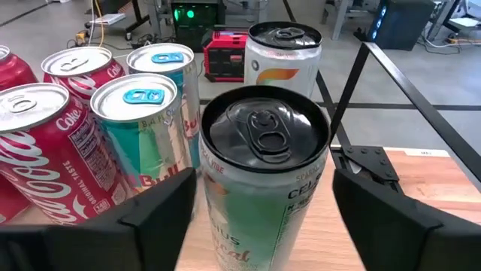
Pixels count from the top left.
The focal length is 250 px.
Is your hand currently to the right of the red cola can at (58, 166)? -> yes
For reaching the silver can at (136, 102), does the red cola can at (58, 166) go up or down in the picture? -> up
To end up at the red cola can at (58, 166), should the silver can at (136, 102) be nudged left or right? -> left
